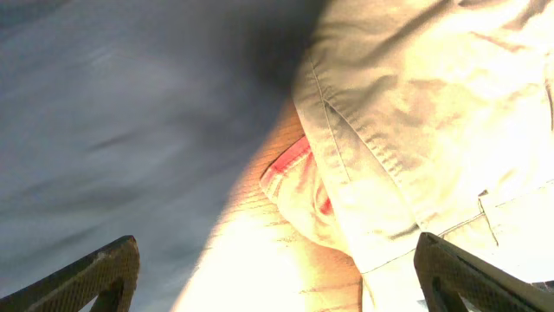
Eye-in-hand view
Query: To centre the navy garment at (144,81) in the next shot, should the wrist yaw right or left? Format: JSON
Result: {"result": "left"}
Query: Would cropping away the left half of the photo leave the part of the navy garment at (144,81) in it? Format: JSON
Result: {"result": "no"}
